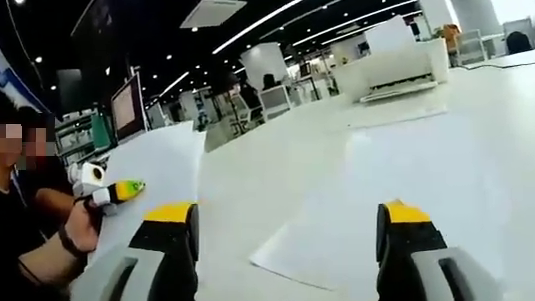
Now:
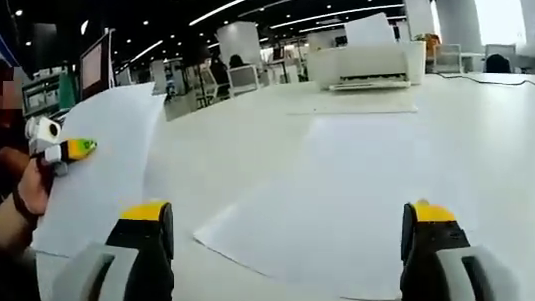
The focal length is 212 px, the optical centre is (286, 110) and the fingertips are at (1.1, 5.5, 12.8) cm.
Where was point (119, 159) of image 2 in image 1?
[168, 195]
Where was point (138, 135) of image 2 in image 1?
[185, 172]
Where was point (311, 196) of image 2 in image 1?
[355, 209]
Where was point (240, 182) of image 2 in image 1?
[289, 205]
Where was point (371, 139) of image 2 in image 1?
[406, 148]
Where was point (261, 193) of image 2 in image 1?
[309, 213]
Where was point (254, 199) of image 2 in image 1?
[303, 219]
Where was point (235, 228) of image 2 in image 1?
[289, 248]
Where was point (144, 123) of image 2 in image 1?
[189, 160]
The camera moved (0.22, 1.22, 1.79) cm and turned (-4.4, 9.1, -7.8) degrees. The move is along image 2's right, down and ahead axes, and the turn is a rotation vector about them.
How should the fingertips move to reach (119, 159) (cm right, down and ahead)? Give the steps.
In image 1: (168, 195)
Lens distortion: too large to triangulate
Depth ≈ 18.7 cm
Right of the camera ≈ -19.8 cm
Down from the camera ≈ 5.7 cm
From the fingertips = (right, down, depth) - fingertips = (-19.8, 5.7, 18.7) - (1.1, 5.5, 12.8) = (-20.9, 0.2, 5.9) cm
Would the fingertips close on that exact spot? no
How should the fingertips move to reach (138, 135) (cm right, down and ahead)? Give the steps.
In image 1: (185, 172)
Lens distortion: too large to triangulate
Depth ≈ 22.2 cm
Right of the camera ≈ -19.1 cm
Down from the camera ≈ 3.2 cm
From the fingertips = (right, down, depth) - fingertips = (-19.1, 3.2, 22.2) - (1.1, 5.5, 12.8) = (-20.2, -2.3, 9.4) cm
Would the fingertips close on that exact spot? no
